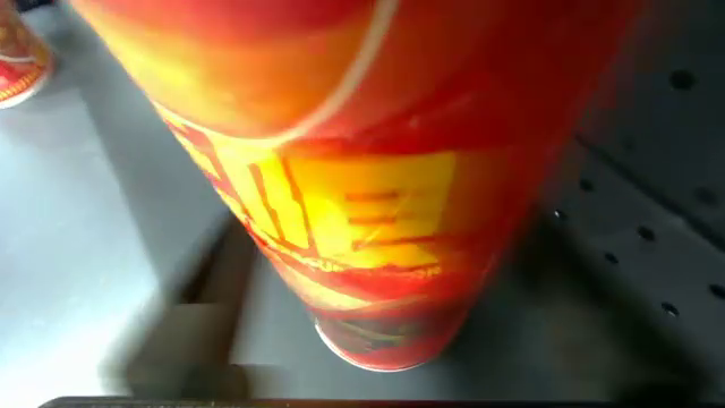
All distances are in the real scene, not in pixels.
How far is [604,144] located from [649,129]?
0.016 meters

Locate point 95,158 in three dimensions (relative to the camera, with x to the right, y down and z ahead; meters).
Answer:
(-0.170, -0.028, 0.237)

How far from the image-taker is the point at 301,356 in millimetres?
168

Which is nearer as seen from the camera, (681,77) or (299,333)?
(681,77)

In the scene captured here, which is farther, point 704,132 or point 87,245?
point 87,245

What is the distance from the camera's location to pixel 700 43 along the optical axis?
0.087 meters

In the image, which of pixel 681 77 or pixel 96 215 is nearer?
pixel 681 77

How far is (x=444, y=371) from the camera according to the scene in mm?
155

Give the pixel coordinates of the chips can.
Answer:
(374,170)

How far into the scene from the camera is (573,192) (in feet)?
0.480

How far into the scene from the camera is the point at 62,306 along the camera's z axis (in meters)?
0.189

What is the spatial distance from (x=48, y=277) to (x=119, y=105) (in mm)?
123

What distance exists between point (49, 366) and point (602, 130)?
25.3 cm

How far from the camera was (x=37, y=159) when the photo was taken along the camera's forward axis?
243 mm

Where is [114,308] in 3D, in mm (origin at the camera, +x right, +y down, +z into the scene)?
(-124, 54, 186)

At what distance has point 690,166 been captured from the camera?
107 mm

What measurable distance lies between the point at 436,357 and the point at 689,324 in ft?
0.309

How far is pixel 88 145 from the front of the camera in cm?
24.4
